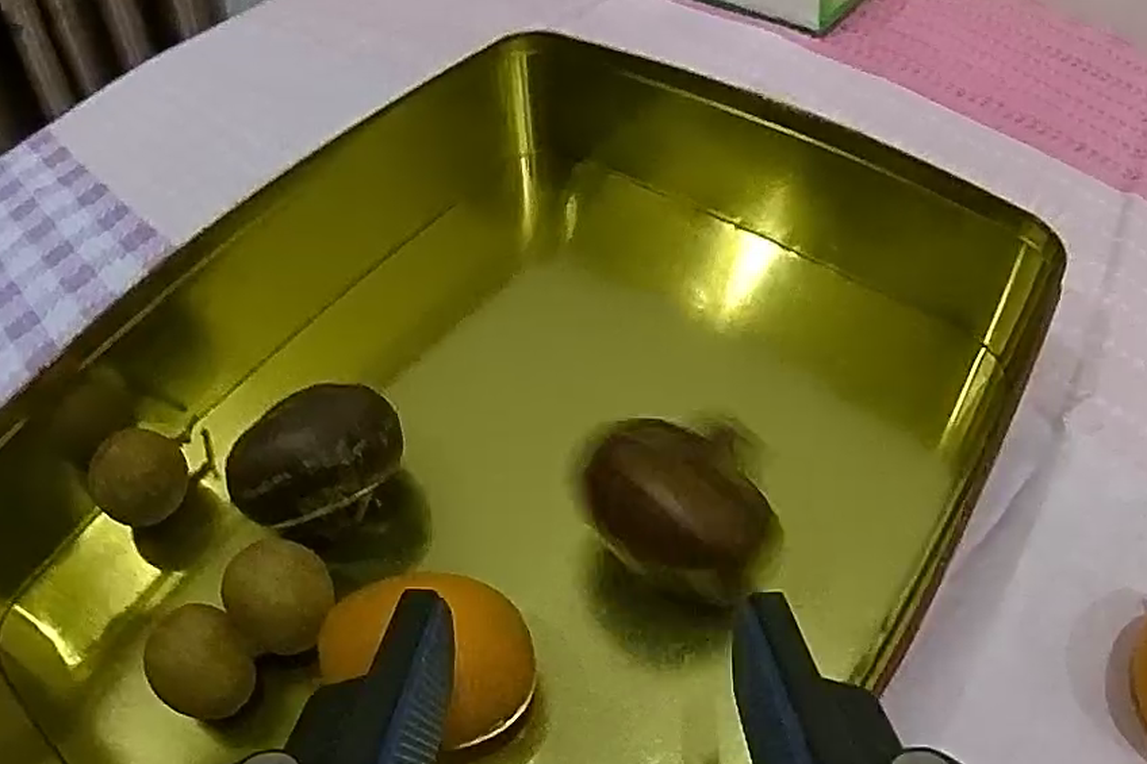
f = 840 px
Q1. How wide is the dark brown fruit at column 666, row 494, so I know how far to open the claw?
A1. 3.9 centimetres.

